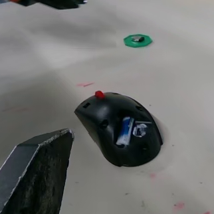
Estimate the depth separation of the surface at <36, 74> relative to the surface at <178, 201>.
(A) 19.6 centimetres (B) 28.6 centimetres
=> (A)
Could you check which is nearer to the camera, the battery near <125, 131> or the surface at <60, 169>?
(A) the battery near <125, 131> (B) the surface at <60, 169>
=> (B)
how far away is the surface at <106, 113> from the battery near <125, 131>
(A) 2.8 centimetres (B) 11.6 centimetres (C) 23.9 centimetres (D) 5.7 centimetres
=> (A)
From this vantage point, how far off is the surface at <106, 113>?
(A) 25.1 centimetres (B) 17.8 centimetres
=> (A)
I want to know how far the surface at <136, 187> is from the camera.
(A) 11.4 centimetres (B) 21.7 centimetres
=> (B)
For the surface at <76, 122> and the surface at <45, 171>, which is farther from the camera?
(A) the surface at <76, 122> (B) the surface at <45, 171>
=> (A)
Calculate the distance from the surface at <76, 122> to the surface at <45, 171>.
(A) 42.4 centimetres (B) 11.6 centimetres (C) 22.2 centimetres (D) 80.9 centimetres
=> (C)
